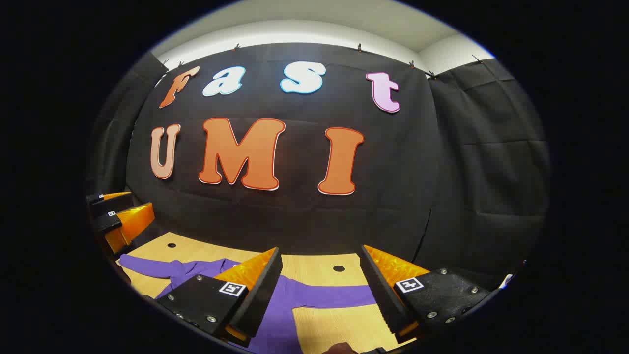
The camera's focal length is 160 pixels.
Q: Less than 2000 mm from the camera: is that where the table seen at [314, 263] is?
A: yes
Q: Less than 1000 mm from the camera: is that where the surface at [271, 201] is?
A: yes
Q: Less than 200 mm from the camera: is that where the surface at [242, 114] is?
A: no
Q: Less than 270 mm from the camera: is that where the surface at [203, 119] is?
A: no
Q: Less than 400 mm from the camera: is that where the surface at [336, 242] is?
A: no
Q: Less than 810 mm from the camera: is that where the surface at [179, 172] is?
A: yes
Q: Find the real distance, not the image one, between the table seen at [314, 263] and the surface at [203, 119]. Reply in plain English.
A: 862 mm
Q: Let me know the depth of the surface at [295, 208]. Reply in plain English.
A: Roughly 622 mm.
